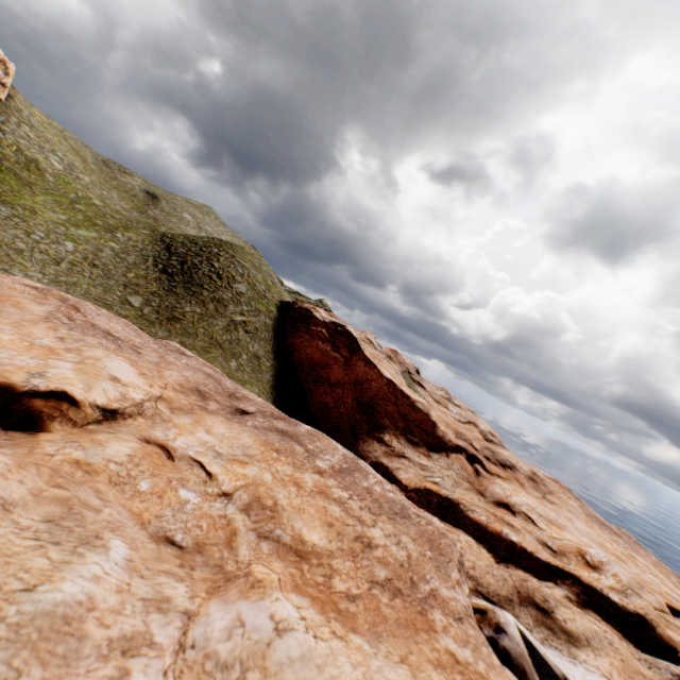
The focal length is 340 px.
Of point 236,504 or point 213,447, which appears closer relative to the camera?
point 236,504

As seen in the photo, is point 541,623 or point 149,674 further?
point 541,623

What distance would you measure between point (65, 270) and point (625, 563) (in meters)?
53.4

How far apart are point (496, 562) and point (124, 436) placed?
2443 centimetres

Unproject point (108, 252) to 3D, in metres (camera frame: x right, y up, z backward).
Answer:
(-21.77, 8.26, -32.03)

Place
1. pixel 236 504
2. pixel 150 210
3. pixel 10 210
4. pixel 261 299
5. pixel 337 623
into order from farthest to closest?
pixel 150 210, pixel 261 299, pixel 10 210, pixel 236 504, pixel 337 623

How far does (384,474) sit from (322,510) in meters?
14.4

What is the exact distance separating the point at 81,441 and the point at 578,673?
21.4m

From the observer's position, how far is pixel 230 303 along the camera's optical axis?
34.8m

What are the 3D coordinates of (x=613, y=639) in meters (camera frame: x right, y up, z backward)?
(12.42, -13.58, -15.44)

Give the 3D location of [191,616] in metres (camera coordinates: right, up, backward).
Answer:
(-4.22, -7.88, -9.68)

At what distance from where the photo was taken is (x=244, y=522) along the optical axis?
13.7 metres

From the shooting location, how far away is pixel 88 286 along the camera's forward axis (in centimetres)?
2686

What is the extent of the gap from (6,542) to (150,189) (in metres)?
74.0

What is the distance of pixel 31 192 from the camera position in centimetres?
3231

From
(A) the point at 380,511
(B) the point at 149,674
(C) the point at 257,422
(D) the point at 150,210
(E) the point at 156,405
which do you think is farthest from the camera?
(D) the point at 150,210

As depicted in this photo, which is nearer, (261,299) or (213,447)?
(213,447)

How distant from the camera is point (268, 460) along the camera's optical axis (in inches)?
699

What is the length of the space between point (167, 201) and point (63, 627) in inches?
2804

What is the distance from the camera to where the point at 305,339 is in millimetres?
37781

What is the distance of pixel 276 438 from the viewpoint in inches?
779

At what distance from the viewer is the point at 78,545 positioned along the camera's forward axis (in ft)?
31.8

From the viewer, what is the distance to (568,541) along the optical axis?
28.3m
